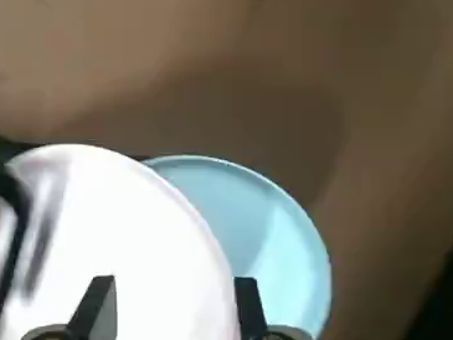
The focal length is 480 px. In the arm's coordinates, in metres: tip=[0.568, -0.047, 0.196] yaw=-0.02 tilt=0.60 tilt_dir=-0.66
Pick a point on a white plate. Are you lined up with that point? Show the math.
White plate: at (123, 223)
Where the gripper would land if it went straight down: (47, 100)
Gap right in the picture ≈ 0.016 m
Gap up in the picture ≈ -0.046 m
Picture right, in the arm's axes = (cos(yaw), sin(yaw)) = (cos(-0.02), sin(-0.02)) = (1.000, -0.020)
Picture up, in the arm's axes = (-sin(yaw), cos(yaw)) = (0.020, 1.000)
Move = gap right × picture right + gap up × picture up = 0.016 × (1.000, -0.020) + (-0.046) × (0.020, 1.000) = (0.015, -0.046) m
Goal = tip + move = (0.568, -0.047) + (0.015, -0.046) = (0.583, -0.093) m
Length of the move = √(0.015² + (-0.046)²) = 0.048 m
Lined up (within 0.02 m)? 0.048 ≥ 0.02, so no
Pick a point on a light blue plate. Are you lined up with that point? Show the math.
Light blue plate: at (272, 245)
Where the gripper would land if it went straight down: (47, 100)
Gap right in the picture ≈ 0.126 m
Gap up in the picture ≈ -0.111 m
Picture right, in the arm's axes = (cos(yaw), sin(yaw)) = (cos(-0.02), sin(-0.02)) = (1.000, -0.020)
Picture up, in the arm's axes = (-sin(yaw), cos(yaw)) = (0.020, 1.000)
Move = gap right × picture right + gap up × picture up = 0.126 × (1.000, -0.020) + (-0.111) × (0.020, 1.000) = (0.124, -0.114) m
Goal = tip + move = (0.568, -0.047) + (0.124, -0.114) = (0.692, -0.161) m
Length of the move = √(0.124² + (-0.114)²) = 0.168 m
Lined up (within 0.02 m)? 0.168 ≥ 0.02, so no
